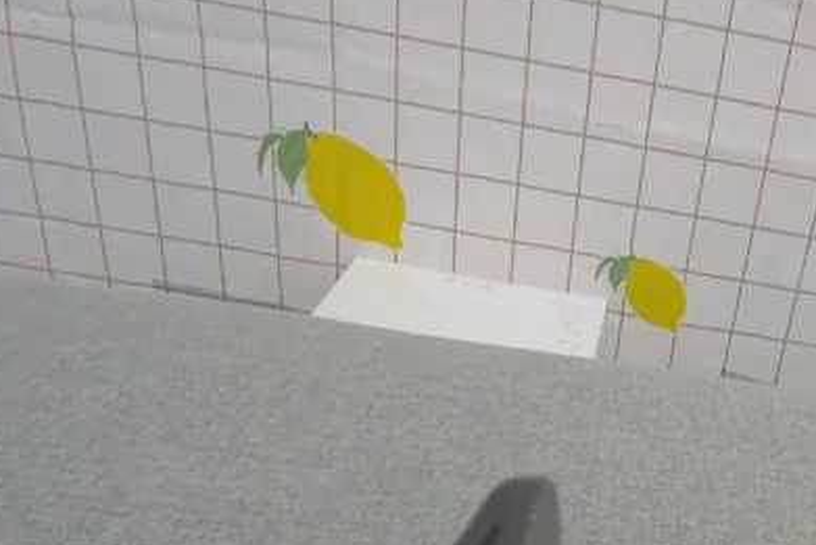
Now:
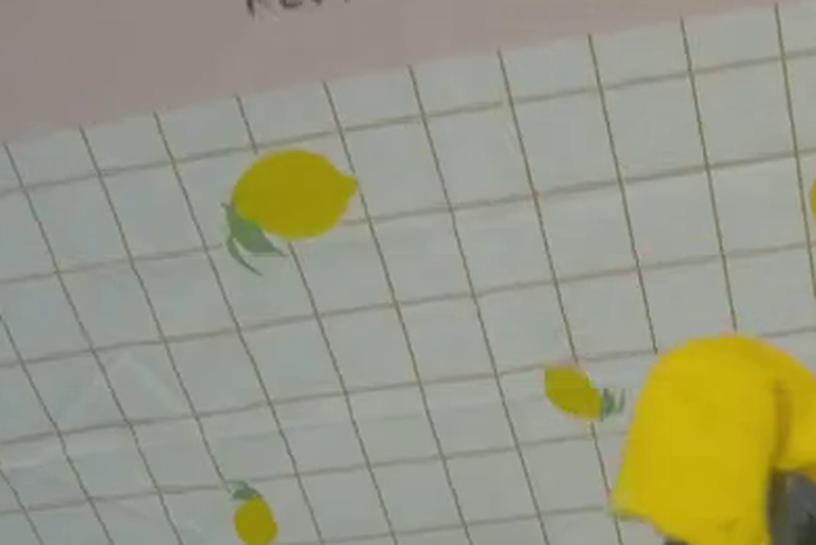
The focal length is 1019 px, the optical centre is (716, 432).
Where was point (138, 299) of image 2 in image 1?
out of view
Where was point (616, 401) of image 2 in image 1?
out of view
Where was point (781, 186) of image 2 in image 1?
out of view
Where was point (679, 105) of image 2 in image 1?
out of view
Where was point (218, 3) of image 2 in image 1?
out of view
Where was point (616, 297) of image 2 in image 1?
out of view
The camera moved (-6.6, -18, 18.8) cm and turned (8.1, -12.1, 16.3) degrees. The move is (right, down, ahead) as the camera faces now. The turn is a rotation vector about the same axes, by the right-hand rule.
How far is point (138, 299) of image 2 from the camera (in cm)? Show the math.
In image 1: out of view, so can't triangulate
Estimated depth ≈ 60.7 cm
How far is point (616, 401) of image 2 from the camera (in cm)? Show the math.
In image 1: out of view, so can't triangulate
Estimated depth ≈ 62.5 cm
